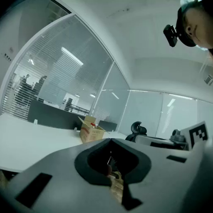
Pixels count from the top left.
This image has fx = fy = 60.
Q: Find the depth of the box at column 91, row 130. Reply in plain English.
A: About 2.0 ft.
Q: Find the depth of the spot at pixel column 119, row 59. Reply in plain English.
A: About 4.7 ft.
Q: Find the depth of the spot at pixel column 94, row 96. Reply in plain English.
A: About 3.7 ft.
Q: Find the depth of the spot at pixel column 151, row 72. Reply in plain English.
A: About 6.0 ft.
